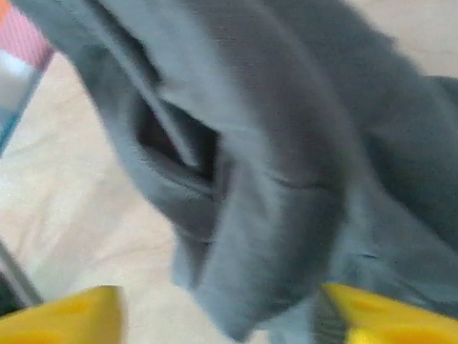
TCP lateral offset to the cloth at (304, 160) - Right: 2.2 centimetres.
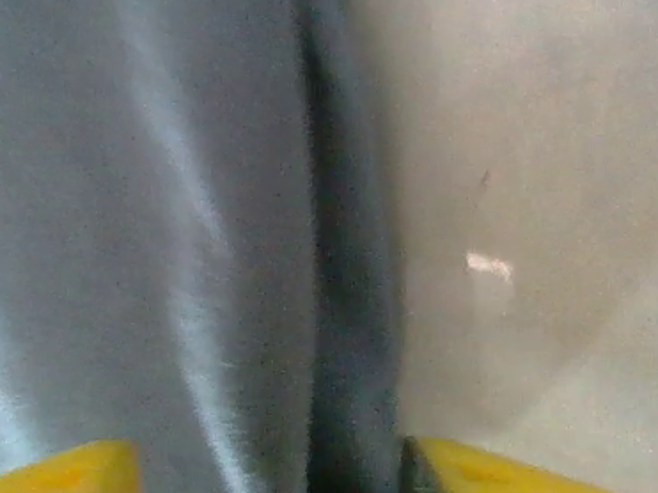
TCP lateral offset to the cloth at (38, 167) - Left: 4.5 centimetres.
